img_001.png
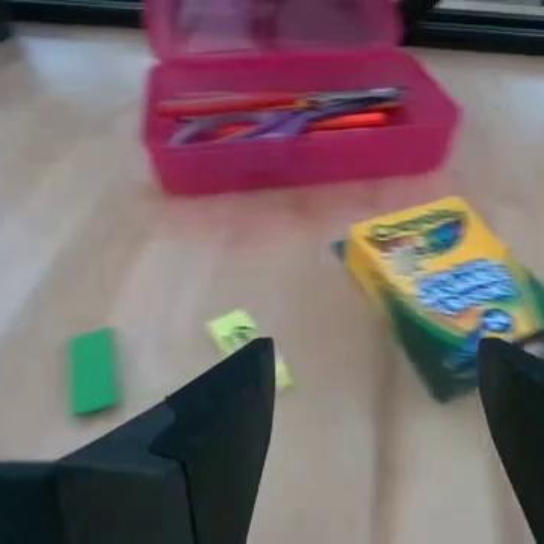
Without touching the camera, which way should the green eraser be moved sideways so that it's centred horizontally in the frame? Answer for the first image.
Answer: right
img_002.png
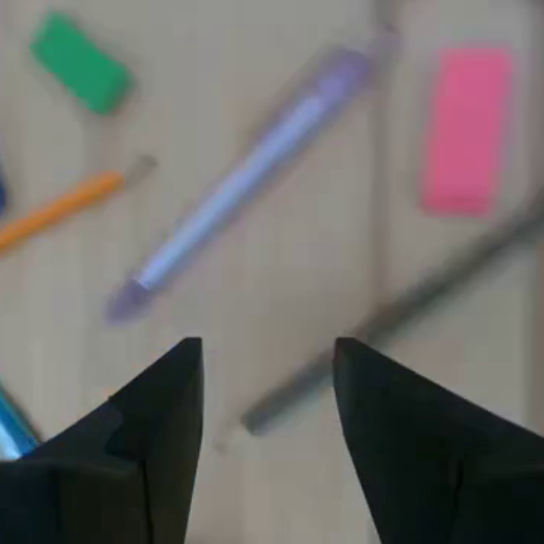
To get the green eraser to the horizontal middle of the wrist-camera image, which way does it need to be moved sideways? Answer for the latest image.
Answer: right
